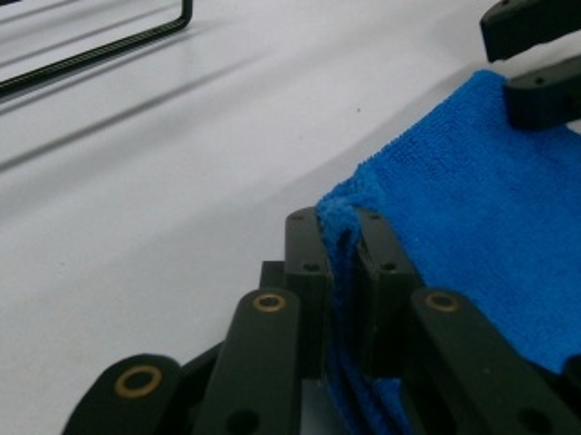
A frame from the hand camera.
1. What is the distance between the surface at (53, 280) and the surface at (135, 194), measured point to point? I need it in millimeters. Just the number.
35
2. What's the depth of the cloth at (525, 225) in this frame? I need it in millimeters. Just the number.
147
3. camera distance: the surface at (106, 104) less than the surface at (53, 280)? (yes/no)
no
